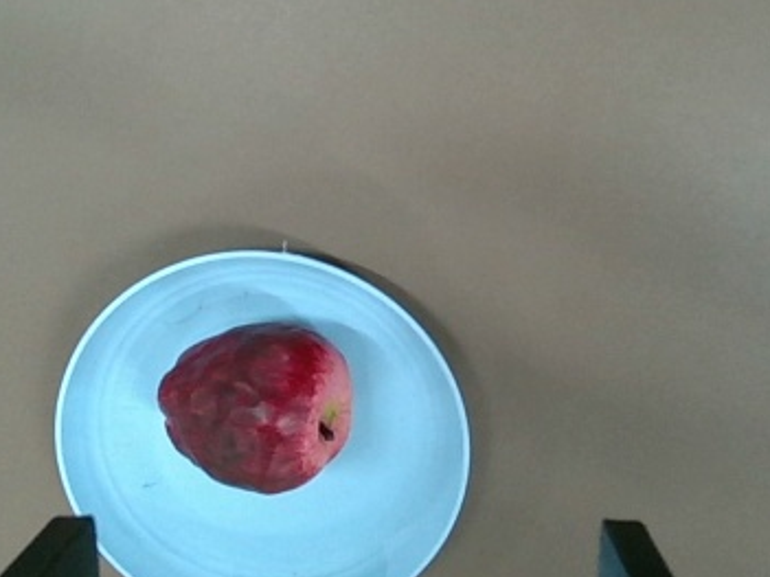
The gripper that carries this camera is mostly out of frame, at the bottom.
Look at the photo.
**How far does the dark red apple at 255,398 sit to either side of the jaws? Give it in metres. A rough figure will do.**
0.05 metres left

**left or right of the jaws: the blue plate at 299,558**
left

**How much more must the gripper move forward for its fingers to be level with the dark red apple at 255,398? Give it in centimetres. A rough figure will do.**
19 centimetres

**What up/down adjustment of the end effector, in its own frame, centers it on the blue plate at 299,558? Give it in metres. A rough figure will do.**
0.12 metres down

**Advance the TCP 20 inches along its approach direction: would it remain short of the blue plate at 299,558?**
no

